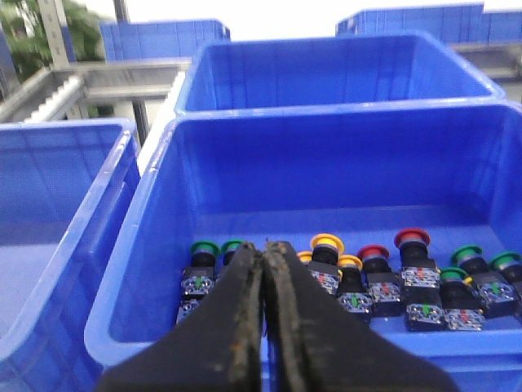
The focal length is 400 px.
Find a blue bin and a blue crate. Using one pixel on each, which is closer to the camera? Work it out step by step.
Blue bin: at (361, 175), depth ≈ 54.8 cm
Blue crate: at (240, 77), depth ≈ 80.3 cm
Compare the depths: 54.8 < 80.3
Closer: blue bin
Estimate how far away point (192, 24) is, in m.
1.446
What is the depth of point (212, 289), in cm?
9.5
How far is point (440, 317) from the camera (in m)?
0.404
